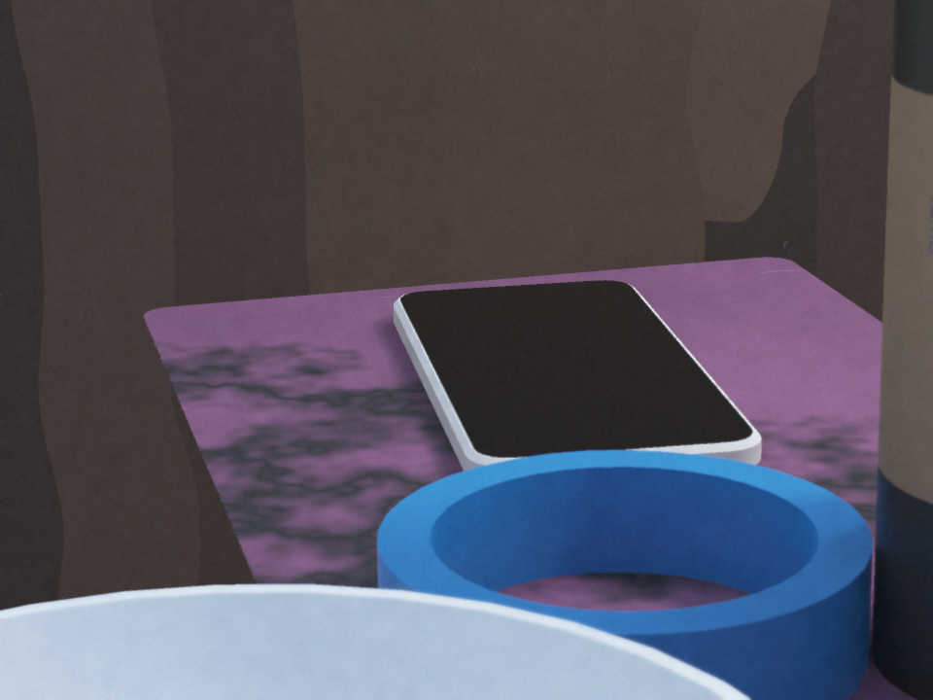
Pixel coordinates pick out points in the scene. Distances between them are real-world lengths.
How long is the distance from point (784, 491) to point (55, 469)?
0.405m

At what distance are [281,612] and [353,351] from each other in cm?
29.3

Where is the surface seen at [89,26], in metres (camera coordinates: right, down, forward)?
(-0.125, -0.107, 0.799)

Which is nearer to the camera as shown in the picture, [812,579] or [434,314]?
[812,579]

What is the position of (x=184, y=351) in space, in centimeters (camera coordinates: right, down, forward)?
(-7.9, 0.0, 67.4)

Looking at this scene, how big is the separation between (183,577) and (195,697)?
1.592ft

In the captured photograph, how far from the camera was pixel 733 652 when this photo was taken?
0.431m

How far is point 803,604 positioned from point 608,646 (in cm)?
8.8

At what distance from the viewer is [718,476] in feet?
1.649

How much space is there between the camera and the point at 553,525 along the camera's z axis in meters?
0.511

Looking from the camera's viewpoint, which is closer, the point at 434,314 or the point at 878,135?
the point at 434,314

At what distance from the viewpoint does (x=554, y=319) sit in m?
0.669

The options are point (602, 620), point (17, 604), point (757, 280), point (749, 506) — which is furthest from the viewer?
point (17, 604)

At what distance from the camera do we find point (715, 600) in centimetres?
50.1

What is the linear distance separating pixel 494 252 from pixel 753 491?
360 mm

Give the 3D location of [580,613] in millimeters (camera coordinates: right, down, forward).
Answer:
(21, 48, 436)

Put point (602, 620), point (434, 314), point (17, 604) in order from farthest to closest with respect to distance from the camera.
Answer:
point (17, 604) → point (434, 314) → point (602, 620)

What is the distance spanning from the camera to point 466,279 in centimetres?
84.9

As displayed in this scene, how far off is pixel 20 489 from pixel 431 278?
161mm

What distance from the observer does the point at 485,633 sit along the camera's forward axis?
373mm

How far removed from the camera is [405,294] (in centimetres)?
72.6

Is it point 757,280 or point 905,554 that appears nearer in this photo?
point 905,554

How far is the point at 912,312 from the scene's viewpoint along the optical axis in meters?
0.437
